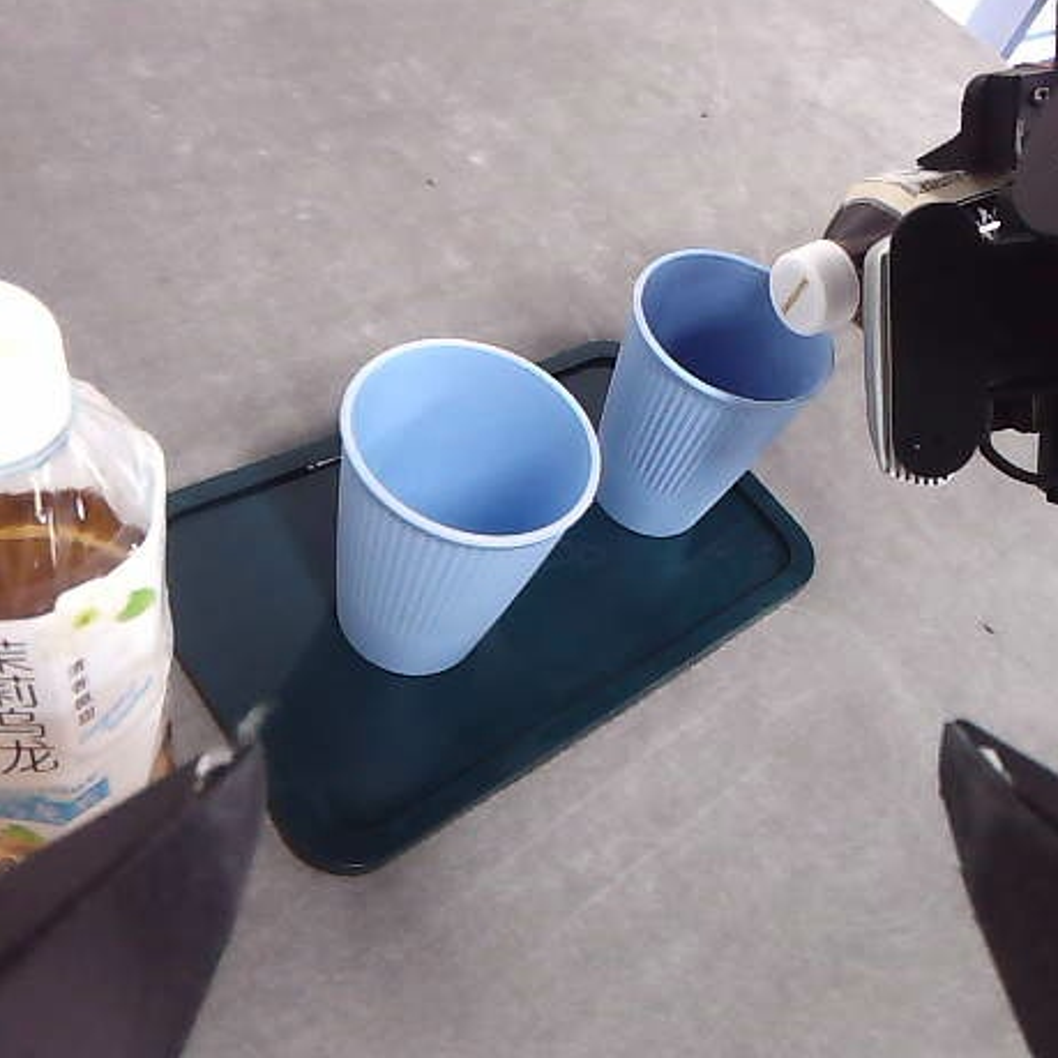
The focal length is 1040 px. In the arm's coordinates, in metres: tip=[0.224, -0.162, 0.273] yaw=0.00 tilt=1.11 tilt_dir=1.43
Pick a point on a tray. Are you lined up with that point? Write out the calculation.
Tray: pixel (381, 757)
Where the gripper would land, going straight down: below the picture
Error right in the picture ~ -0.019 m
Error up in the picture ~ 0.122 m
Picture right, in the arm's axes = (cos(yaw), sin(yaw)) = (cos(0.00), sin(0.00)) = (1.000, 0.000)
Picture up, in the arm's axes = (-sin(yaw), cos(yaw)) = (0.000, 1.000)
Move = error right * picture right + error up * picture up = -0.019 * (1.000, 0.000) + 0.122 * (0.000, 1.000) = (-0.019, 0.122) m
Goal = tip + move = (0.224, -0.162) + (-0.019, 0.122) = (0.205, -0.040) m
Distance to move = sqrt((-0.019)**2 + 0.122**2) = 0.123 m
Lined up (within 0.02 m)? 0.123 >= 0.02, so no
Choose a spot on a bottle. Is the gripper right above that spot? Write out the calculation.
Bottle: pixel (12, 630)
Where the gripper would land, going straight down: below the picture
Error right in the picture ~ -0.094 m
Error up in the picture ~ 0.053 m
Picture right, in the arm's axes = (cos(yaw), sin(yaw)) = (cos(0.00), sin(0.00)) = (1.000, 0.000)
Picture up, in the arm's axes = (-sin(yaw), cos(yaw)) = (0.000, 1.000)
Move = error right * picture right + error up * picture up = -0.094 * (1.000, 0.000) + 0.053 * (0.000, 1.000) = (-0.094, 0.053) m
Goal = tip + move = (0.224, -0.162) + (-0.094, 0.053) = (0.130, -0.109) m
Distance to move = sqrt((-0.094)**2 + 0.053**2) = 0.108 m
Lined up (within 0.02 m)? 0.108 >= 0.02, so no
